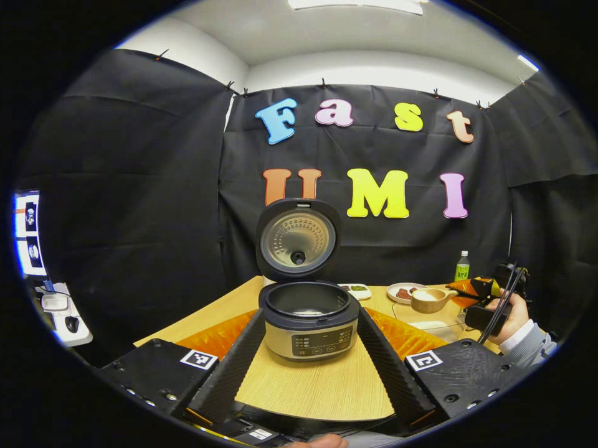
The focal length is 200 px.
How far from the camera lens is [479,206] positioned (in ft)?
2.429

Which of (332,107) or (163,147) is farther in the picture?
(332,107)

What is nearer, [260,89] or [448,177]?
[448,177]

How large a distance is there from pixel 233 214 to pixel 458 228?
3.972 ft

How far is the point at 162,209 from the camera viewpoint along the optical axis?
2.432 feet

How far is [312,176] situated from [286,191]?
0.509ft

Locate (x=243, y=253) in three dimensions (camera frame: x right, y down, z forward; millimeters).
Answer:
(-305, 180, 1041)

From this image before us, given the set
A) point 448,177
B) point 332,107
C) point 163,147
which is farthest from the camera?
point 332,107

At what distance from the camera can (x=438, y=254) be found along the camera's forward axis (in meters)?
0.840

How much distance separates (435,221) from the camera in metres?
0.838

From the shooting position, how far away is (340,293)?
1.452 feet

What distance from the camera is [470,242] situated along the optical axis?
759mm

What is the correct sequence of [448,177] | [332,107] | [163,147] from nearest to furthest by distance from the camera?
[163,147]
[448,177]
[332,107]

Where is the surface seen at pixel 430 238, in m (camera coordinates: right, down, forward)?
(0.664, 0.080, 0.846)

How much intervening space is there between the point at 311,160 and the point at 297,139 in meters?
0.165

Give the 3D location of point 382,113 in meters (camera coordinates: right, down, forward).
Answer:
(0.449, -0.712, 0.881)

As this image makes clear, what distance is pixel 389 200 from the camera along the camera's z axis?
90.8 cm

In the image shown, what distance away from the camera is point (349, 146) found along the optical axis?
94.0cm

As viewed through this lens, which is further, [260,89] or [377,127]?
[260,89]

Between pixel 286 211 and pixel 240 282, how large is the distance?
0.787m

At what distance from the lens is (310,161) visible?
98.2 centimetres

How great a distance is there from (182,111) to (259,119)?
0.475 metres

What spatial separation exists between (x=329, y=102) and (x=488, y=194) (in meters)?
1.089
